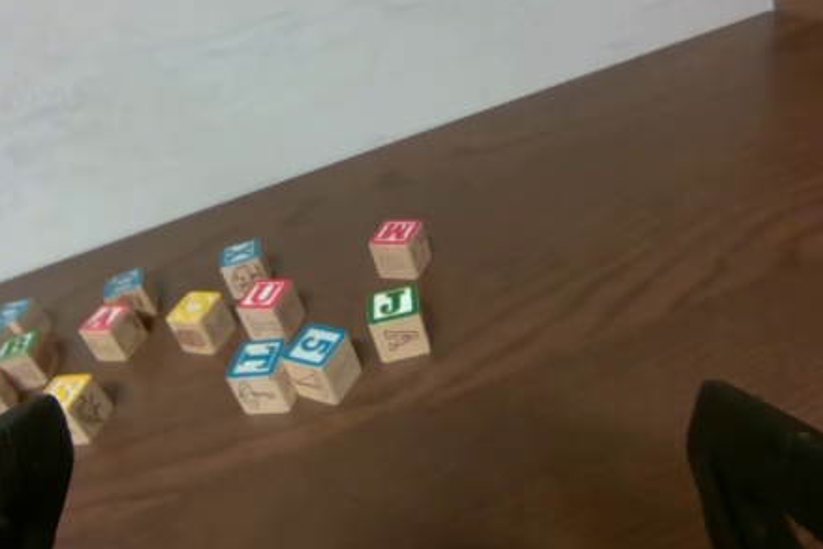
If the cube at [258, 378] were slid right in the camera's view with the gripper held still, would the two get closer?
=> Yes
Which half of the picture (left or right) would you mask so that the cube at [258, 378] disappears?
=> Left
